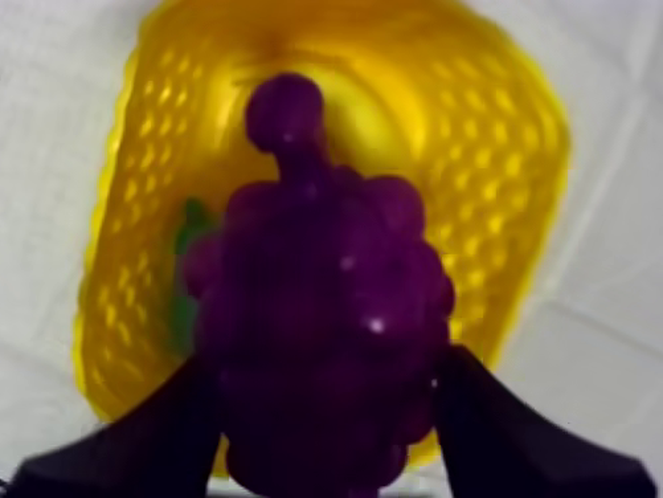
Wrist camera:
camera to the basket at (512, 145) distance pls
around 227mm
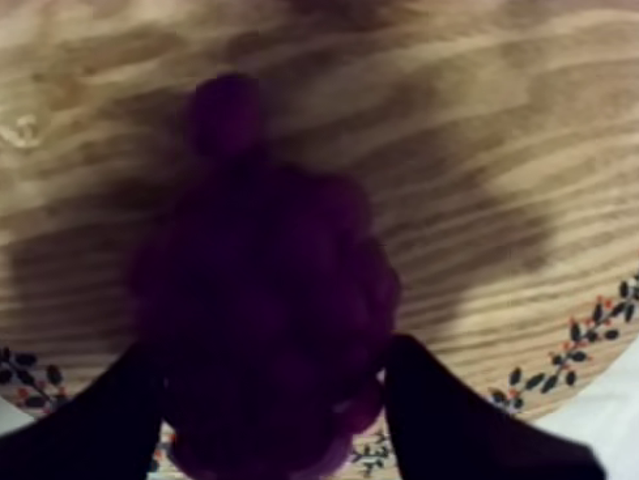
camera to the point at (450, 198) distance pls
around 138mm
